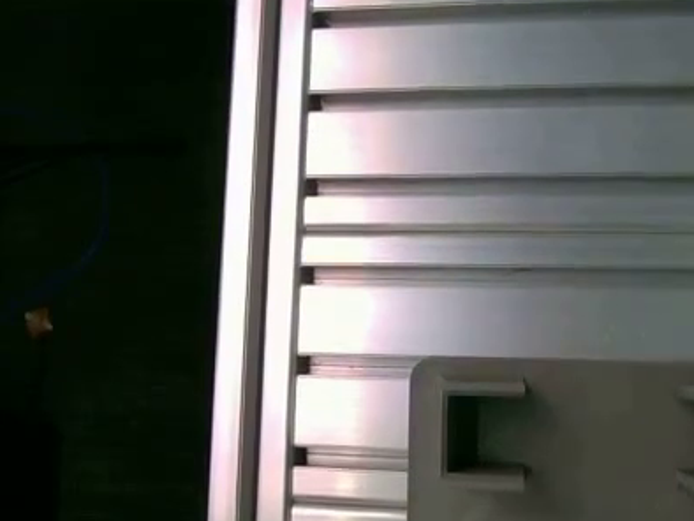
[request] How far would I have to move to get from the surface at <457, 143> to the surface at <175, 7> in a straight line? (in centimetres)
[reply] 123.4 centimetres
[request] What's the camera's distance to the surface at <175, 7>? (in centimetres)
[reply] 139.6 centimetres
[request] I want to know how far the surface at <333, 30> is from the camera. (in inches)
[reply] 12.4 inches
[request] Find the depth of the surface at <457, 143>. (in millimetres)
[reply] 299 millimetres
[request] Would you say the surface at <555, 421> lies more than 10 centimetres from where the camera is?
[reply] Yes
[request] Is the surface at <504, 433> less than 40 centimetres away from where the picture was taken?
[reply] Yes
